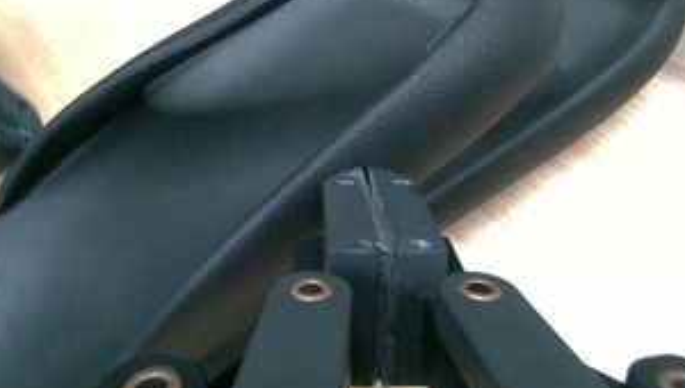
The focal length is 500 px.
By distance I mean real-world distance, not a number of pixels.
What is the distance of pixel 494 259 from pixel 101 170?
5.01 inches

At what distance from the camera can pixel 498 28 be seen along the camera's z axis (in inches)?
4.48

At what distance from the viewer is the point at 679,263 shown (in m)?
0.137

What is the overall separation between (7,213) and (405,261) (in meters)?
0.148

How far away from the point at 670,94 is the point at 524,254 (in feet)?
0.233

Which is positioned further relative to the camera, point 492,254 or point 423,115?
point 492,254

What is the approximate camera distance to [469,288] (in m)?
0.074

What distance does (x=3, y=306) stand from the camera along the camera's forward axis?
0.144 m

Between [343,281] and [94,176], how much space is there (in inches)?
4.76

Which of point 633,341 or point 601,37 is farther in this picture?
point 601,37

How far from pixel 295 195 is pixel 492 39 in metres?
0.059

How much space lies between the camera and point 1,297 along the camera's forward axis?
0.474 feet

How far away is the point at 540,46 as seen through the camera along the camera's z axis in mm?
120

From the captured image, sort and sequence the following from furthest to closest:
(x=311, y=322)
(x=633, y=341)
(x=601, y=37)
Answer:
1. (x=601, y=37)
2. (x=633, y=341)
3. (x=311, y=322)

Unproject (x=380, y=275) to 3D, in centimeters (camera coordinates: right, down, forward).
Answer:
(0.6, 1.2, 7.7)

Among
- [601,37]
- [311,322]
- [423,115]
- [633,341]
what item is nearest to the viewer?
[311,322]

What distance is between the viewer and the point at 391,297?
3.09 inches

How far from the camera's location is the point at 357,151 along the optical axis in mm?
97

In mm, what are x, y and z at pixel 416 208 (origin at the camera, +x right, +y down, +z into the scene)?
(13, 3, 87)

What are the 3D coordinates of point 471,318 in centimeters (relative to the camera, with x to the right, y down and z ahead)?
(1.7, 1.6, 6.7)

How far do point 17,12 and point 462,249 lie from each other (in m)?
0.247

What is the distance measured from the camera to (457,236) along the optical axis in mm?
152

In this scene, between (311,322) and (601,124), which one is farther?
(601,124)
